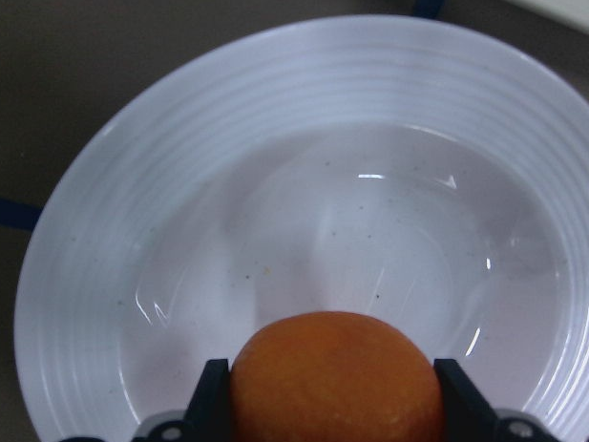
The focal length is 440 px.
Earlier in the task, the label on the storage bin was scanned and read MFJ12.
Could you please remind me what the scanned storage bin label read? The storage bin label read MFJ12.
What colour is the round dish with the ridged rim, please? The dish is white.
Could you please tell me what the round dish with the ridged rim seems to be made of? It seems to be made of a glossy, hard material such as ceramic or plastic.
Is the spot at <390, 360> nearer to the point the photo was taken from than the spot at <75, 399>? yes
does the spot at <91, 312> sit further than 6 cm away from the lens yes
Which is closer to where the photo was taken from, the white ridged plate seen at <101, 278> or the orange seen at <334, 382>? orange
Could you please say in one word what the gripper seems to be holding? Orange
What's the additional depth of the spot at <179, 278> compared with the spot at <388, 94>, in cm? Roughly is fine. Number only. 3
